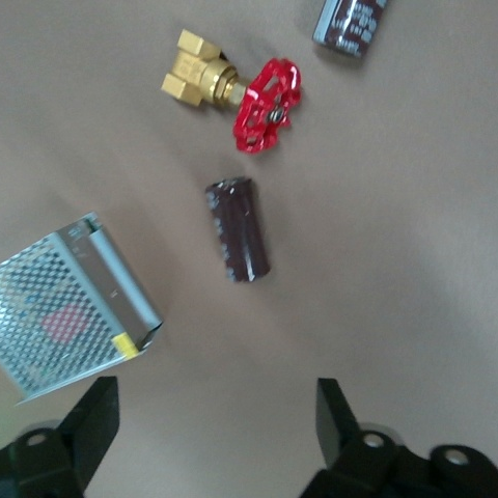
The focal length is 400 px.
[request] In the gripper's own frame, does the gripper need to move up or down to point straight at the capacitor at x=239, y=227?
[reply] up
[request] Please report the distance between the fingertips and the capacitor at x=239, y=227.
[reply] about 11.9 centimeters
